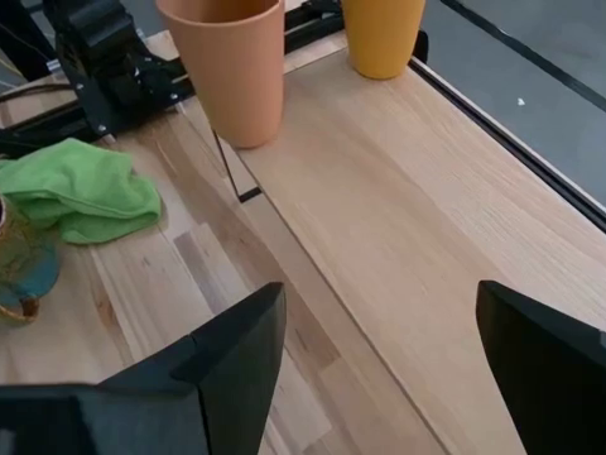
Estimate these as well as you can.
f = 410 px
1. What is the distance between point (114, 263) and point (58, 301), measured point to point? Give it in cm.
7.0 cm.
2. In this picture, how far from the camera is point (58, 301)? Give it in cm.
50.3 cm.
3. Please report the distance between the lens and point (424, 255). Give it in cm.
30.6 cm.
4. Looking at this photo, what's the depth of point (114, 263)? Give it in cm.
52.1 cm.
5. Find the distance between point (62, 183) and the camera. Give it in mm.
535 mm.
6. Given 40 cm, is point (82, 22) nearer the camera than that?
Nope.
